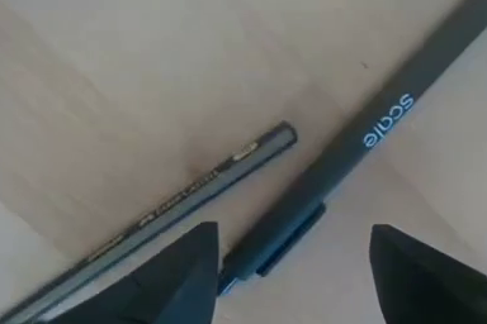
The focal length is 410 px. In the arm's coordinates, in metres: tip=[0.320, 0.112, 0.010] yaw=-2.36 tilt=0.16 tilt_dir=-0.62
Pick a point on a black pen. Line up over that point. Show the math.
Black pen: pixel (296, 210)
Spot straight below the gripper: (297, 229)
Offset right in the picture ≈ 0.000 m
Offset up in the picture ≈ 0.006 m
Picture right, in the arm's axes = (cos(yaw), sin(yaw)) = (cos(-2.36), sin(-2.36)) = (-0.710, -0.704)
Picture up, in the arm's axes = (-sin(yaw), cos(yaw)) = (0.704, -0.710)
Move = offset right × picture right + offset up × picture up = 0.000 × (-0.710, -0.704) + 0.006 × (0.704, -0.710) = (0.004, -0.004) m
Target = tip + move = (0.320, 0.112) + (0.004, -0.004) = (0.324, 0.108) m
Length of the move = √(0.004² + (-0.004)²) = 0.006 m
Already lined up (within 0.02 m)? 0.006 < 0.02, so yes
